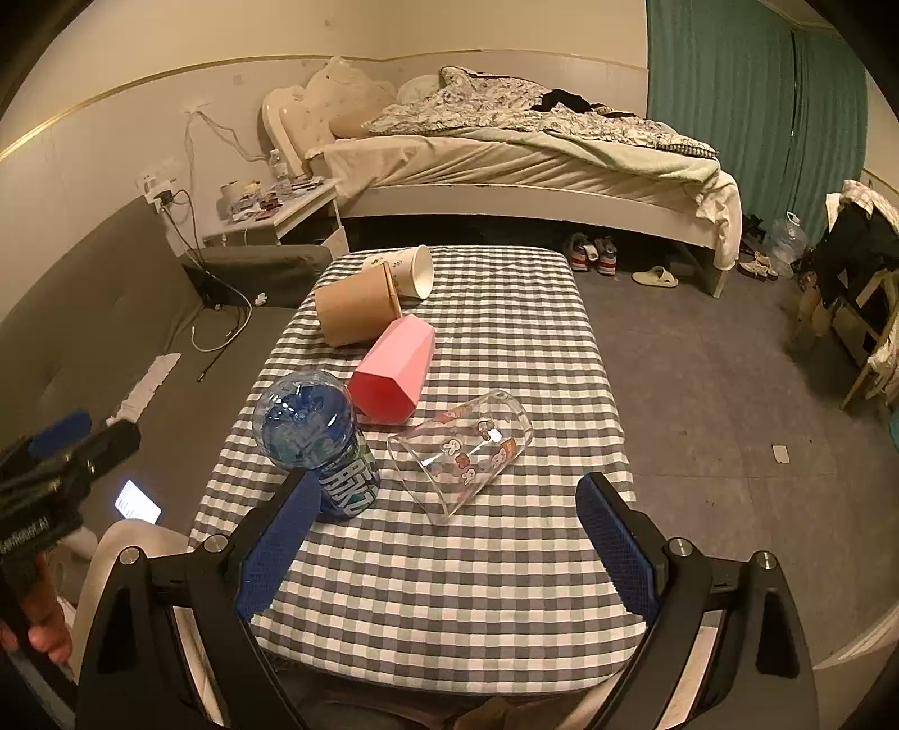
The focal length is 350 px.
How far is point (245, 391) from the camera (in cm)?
63.9
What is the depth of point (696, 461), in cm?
76.5
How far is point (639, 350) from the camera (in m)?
1.070
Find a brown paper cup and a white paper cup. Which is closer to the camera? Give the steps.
Brown paper cup: pixel (357, 308), depth ≈ 34.6 cm
White paper cup: pixel (410, 264), depth ≈ 40.5 cm
Depths: 34.6 < 40.5
Closer to the camera: brown paper cup
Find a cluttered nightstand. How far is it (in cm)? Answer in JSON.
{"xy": [298, 209], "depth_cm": 101.2}
